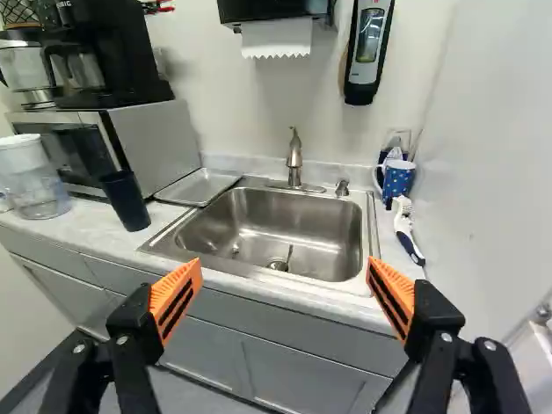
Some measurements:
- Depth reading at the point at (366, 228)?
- About 0.629 m.
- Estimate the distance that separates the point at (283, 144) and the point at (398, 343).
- About 0.790 m.
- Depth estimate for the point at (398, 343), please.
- About 0.387 m.
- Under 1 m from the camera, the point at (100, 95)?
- Yes.
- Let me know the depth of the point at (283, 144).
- About 0.926 m.
